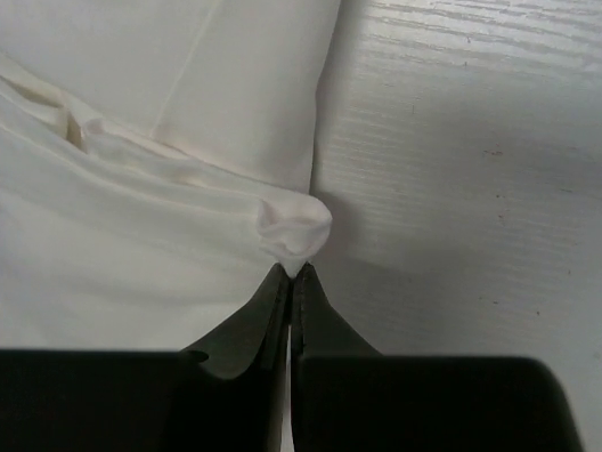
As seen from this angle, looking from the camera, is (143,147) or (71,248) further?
(71,248)

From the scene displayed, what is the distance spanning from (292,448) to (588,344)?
0.426ft

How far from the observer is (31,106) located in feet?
0.60

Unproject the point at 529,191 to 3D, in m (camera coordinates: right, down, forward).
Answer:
(0.073, -0.011, 0.139)

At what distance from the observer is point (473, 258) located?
151mm

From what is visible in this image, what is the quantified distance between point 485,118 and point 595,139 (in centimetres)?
3.2

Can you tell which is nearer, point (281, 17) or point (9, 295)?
point (281, 17)

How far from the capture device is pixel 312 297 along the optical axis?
0.11m

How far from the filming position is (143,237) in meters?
0.19

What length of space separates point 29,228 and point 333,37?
0.17 m

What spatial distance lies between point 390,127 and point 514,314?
77 mm

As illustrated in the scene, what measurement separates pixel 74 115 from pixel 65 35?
3.0cm

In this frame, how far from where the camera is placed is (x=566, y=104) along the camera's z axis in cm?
12.8

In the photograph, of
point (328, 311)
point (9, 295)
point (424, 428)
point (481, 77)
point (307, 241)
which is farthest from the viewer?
point (9, 295)

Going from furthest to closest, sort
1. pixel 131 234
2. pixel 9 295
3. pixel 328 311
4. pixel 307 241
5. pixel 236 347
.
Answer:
pixel 9 295, pixel 131 234, pixel 307 241, pixel 328 311, pixel 236 347

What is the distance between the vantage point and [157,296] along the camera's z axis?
0.652ft

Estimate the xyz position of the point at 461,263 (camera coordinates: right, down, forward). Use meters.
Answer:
(0.056, 0.013, 0.153)

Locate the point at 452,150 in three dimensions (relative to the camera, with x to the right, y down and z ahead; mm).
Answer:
(49, -25, 143)

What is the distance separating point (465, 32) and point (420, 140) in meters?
0.04

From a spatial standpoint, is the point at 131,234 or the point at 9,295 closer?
the point at 131,234

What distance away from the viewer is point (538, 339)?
0.497 feet

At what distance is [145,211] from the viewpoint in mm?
182

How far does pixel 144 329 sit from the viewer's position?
210mm
